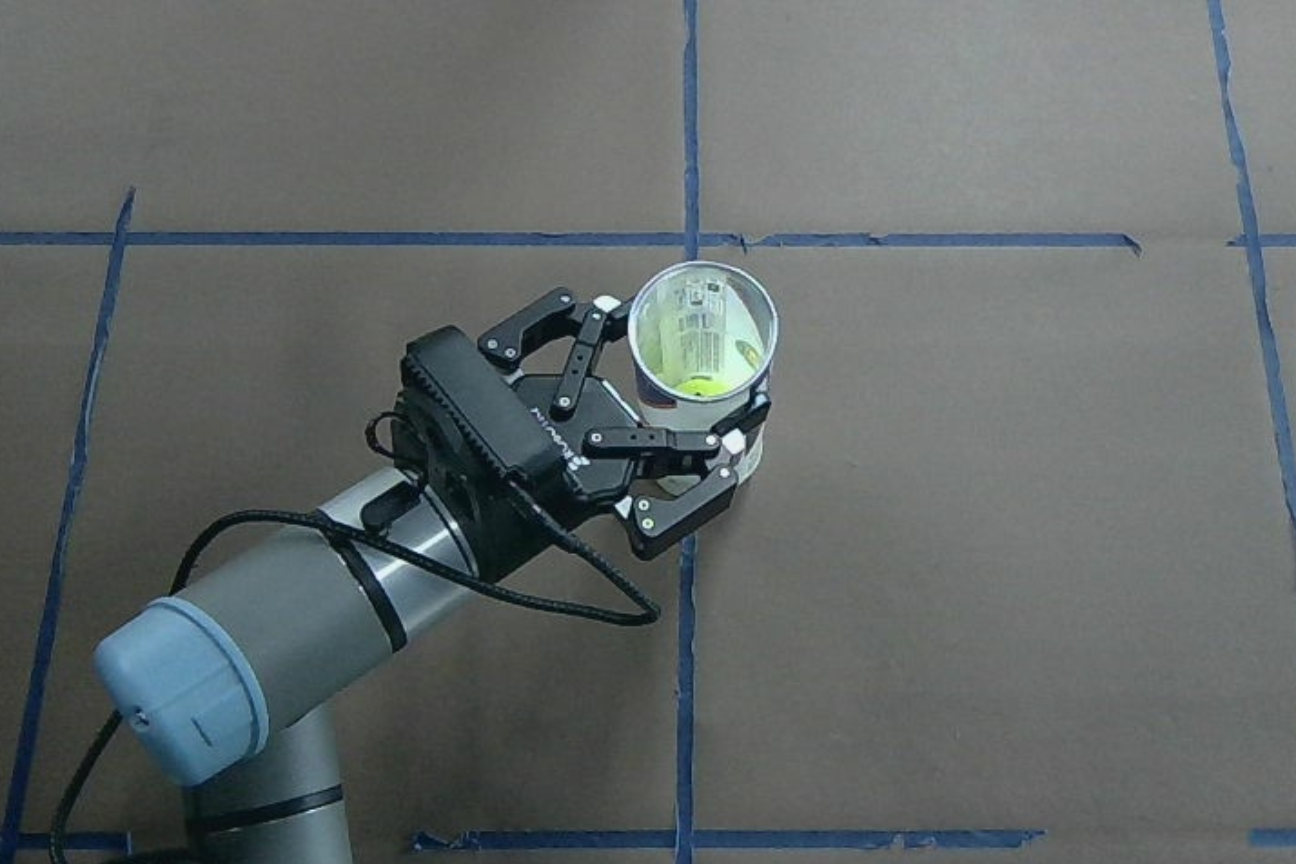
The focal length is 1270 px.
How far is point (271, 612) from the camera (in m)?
0.532
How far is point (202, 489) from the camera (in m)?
0.829
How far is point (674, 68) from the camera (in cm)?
94.4
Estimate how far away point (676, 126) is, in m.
0.930
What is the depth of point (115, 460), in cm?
83.2
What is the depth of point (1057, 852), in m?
0.756
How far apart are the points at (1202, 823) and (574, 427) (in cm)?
45.6
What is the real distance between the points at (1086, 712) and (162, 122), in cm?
76.2
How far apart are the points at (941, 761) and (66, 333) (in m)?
0.643
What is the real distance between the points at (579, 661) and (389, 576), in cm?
26.1
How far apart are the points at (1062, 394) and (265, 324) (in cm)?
54.4
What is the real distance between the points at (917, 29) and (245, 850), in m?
0.718
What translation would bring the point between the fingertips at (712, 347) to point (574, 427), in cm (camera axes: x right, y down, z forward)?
-6.8, 4.1, -5.0
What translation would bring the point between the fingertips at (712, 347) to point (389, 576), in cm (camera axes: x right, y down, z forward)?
-14.0, 10.4, -12.4
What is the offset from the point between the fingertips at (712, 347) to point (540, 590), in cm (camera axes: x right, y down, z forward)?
-11.2, 15.2, 13.8
